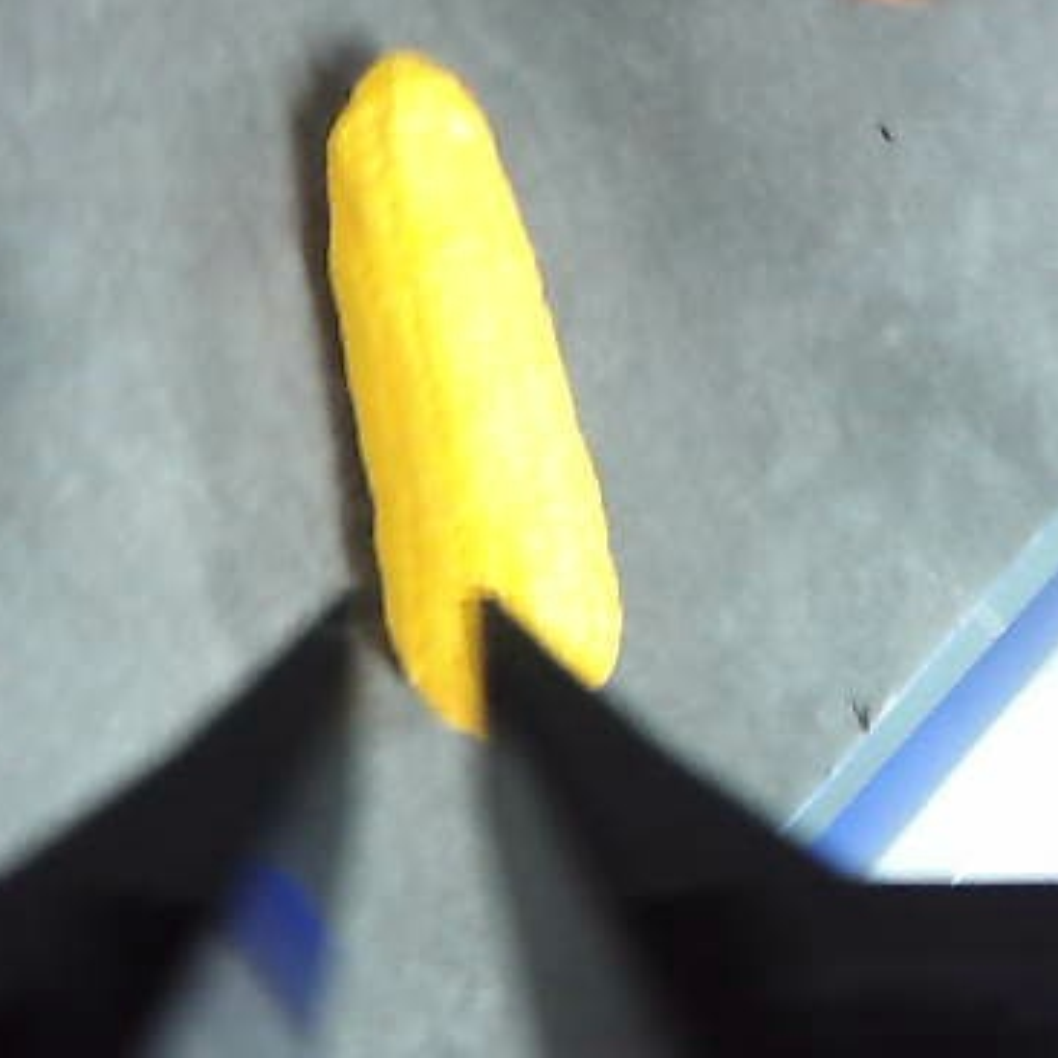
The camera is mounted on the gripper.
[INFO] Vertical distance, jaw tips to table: 112 mm.
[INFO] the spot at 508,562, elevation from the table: 35 mm.
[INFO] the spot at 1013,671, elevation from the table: 0 mm.
